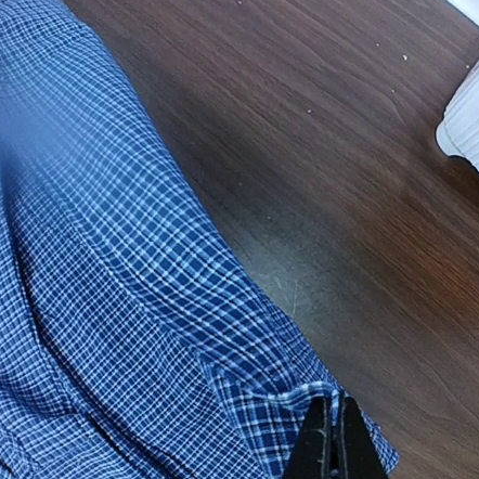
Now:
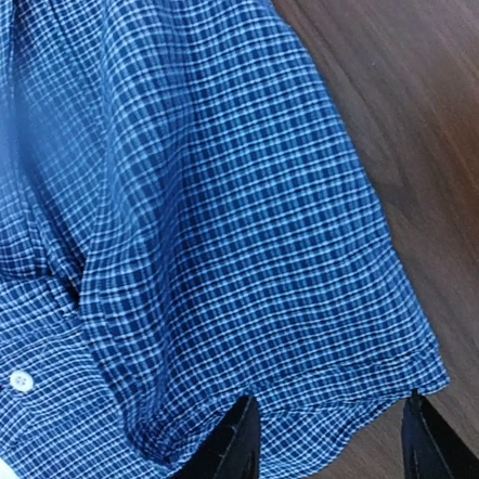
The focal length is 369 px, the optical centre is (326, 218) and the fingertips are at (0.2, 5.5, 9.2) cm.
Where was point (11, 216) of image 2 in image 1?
[40, 375]
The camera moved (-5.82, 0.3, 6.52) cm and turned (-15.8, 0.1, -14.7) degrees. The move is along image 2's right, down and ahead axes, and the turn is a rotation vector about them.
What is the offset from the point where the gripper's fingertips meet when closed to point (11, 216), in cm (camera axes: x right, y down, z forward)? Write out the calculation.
In image 1: (40, 375)
Lens distortion: too large to triangulate
Estimated depth ≈ 12.9 cm
Right of the camera ≈ -14.8 cm
Down from the camera ≈ -0.1 cm
Offset = (right, down, depth) − fingertips = (-14.8, -0.1, 12.9) − (0.2, 5.5, 9.2) = (-15.0, -5.6, 3.7) cm
Between the fingers? no
